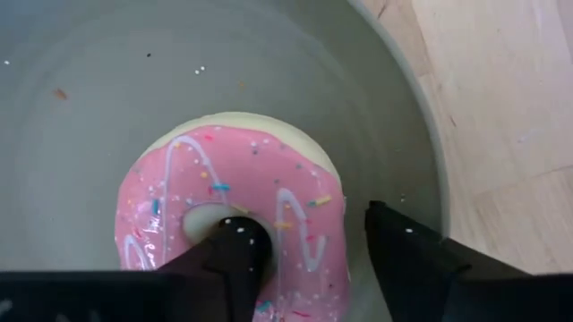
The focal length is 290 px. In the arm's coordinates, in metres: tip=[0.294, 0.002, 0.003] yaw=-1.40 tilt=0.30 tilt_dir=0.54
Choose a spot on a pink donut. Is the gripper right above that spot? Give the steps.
Pink donut: pixel (235, 215)
Spot straight below the gripper: (316, 210)
Offset right in the image ≈ -0.023 m
Offset up in the image ≈ 0.005 m
Image right, in the arm's axes = (cos(yaw), sin(yaw)) = (cos(-1.40), sin(-1.40)) = (0.170, -0.985)
Image up, in the arm's axes = (-sin(yaw), cos(yaw)) = (0.985, 0.170)
Move = offset right × image right + offset up × image up = -0.023 × (0.170, -0.985) + 0.005 × (0.985, 0.170) = (0.001, 0.024) m
Target = tip + move = (0.294, 0.002) + (0.001, 0.024) = (0.295, 0.026) m
Length of the move = √(0.001² + 0.024²) = 0.024 m
Lined up (within 0.02 m)? 0.024 ≥ 0.02, so no
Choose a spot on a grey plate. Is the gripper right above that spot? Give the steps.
Grey plate: pixel (81, 99)
Spot straight below the gripper: (316, 210)
Offset right in the image ≈ -0.097 m
Offset up in the image ≈ 0.042 m
Image right, in the arm's axes = (cos(yaw), sin(yaw)) = (cos(-1.40), sin(-1.40)) = (0.170, -0.985)
Image up, in the arm's axes = (-sin(yaw), cos(yaw)) = (0.985, 0.170)
Move = offset right × image right + offset up × image up = -0.097 × (0.170, -0.985) + 0.042 × (0.985, 0.170) = (0.025, 0.103) m
Target = tip + move = (0.294, 0.002) + (0.025, 0.103) = (0.319, 0.105) m
Length of the move = √(0.025² + 0.103²) = 0.106 m
Lined up (within 0.02 m)? 0.106 ≥ 0.02, so no
